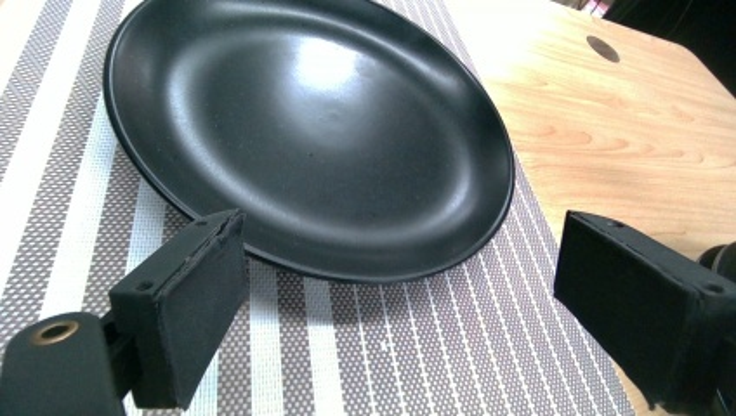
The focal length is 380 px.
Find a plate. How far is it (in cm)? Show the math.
Position in the image: (322, 130)
Endpoints: (120, 141), (509, 141)
Apparent span = 509 - 120 = 389 px
Actual span ≈ 19.7 cm
Depth = focal length · actual span / apparent span = 380 · 19.7 / 389 = 19.2 cm
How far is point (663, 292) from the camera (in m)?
0.063
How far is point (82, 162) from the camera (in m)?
0.156
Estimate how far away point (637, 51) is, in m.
0.494
